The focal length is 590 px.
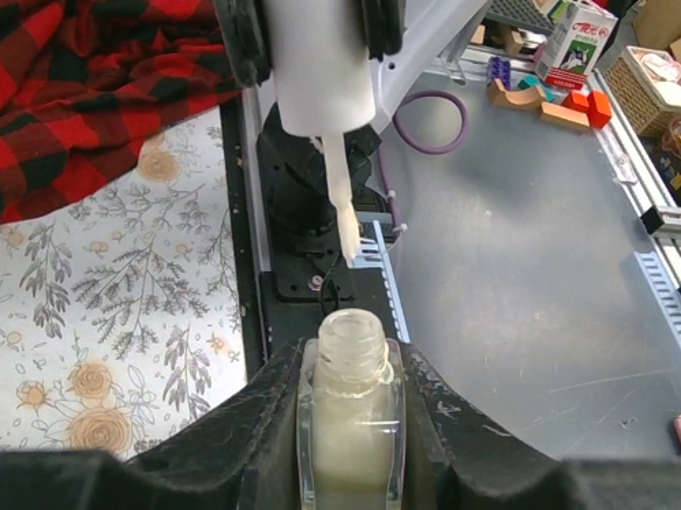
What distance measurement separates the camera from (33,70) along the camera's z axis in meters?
0.55

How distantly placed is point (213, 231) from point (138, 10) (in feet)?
0.76

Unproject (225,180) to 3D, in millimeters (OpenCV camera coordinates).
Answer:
(-111, -72, 581)

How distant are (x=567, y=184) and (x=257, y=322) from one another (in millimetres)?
464

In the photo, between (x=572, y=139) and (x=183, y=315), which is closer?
(x=183, y=315)

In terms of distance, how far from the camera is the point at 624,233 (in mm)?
728

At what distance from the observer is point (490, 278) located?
0.61m

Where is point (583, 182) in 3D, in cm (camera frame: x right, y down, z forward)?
(32.0, -9.5, 76.4)

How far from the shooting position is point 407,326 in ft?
1.79

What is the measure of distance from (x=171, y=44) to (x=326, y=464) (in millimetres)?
579

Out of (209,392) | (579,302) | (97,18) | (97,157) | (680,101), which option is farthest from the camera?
(680,101)

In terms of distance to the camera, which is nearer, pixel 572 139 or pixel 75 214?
pixel 75 214

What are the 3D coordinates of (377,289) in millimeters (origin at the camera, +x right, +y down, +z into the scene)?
(35, 34, 556)

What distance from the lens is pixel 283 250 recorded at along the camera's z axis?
1.775 feet

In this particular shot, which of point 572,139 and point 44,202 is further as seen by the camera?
point 572,139

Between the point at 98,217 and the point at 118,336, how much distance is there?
4.57 inches

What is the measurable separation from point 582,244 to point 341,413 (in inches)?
25.67

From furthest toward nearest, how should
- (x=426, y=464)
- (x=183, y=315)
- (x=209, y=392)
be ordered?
(x=183, y=315)
(x=209, y=392)
(x=426, y=464)

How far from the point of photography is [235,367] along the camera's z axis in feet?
1.55

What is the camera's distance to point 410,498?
0.10 metres

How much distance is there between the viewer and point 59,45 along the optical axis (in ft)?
1.86

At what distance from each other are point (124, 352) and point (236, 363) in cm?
8.6

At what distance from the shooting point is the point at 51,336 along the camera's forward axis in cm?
44.2
